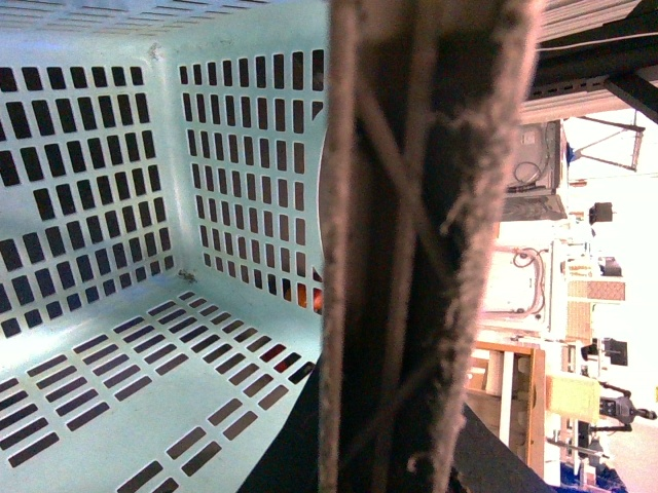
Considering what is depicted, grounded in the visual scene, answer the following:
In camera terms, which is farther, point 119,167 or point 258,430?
point 119,167

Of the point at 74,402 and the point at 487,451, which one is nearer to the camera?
the point at 487,451

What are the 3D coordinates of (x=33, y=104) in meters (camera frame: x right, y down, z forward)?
(-0.182, -0.091, 0.250)

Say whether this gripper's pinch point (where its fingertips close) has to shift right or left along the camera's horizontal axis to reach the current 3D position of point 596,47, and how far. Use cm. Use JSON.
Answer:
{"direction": "right", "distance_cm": 44.0}

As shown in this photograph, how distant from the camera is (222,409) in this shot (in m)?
0.260

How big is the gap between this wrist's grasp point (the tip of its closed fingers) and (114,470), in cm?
20.1

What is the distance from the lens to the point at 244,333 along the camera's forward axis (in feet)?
1.056

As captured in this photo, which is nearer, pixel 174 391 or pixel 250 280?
pixel 174 391

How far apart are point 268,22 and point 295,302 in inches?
7.41

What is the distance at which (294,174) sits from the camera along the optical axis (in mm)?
274

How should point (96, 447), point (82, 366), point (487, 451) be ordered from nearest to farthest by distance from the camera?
1. point (487, 451)
2. point (96, 447)
3. point (82, 366)

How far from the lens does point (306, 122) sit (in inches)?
10.04

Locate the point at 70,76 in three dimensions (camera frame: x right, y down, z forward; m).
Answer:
(-0.166, -0.112, 0.261)

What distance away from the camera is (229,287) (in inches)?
13.80

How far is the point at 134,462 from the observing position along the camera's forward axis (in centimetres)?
22.7

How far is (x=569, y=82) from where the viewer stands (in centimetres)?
71.5

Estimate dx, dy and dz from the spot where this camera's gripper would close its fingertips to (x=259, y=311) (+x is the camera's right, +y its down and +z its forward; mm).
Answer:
(-65, 28, 232)

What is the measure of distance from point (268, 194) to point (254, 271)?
0.069 meters

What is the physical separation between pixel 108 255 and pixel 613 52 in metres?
0.799

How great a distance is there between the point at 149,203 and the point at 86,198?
49 mm

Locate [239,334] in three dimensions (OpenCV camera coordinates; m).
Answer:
(-0.070, 0.065, 0.322)

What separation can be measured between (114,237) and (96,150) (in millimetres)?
67

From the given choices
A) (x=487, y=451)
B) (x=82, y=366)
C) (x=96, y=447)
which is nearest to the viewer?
(x=487, y=451)

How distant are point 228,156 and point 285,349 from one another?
0.150 m

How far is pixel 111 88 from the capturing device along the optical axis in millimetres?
283

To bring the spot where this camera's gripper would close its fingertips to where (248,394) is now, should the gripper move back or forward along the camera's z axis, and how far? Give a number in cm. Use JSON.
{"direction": "forward", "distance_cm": 16.8}

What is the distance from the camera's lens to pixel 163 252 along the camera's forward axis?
35.4cm
